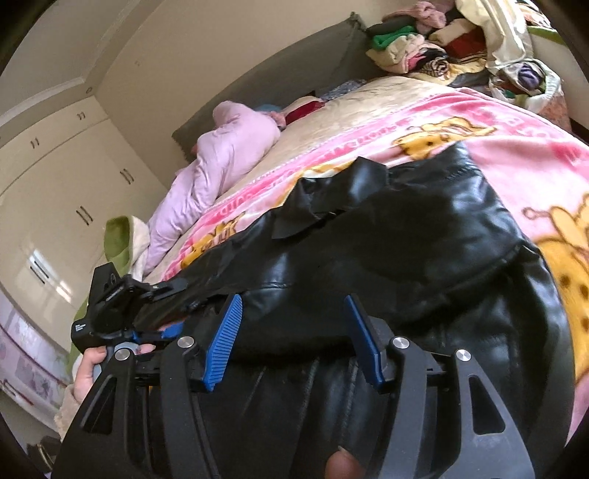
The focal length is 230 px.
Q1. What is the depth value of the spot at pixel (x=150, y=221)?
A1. roughly 37.3 inches

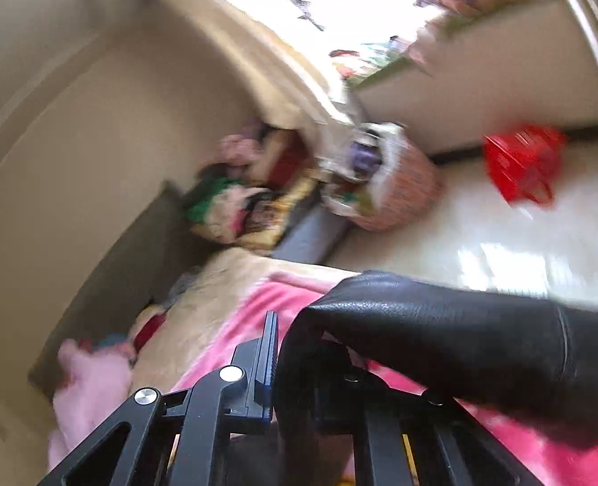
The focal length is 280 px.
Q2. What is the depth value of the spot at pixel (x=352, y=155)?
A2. roughly 53.9 inches

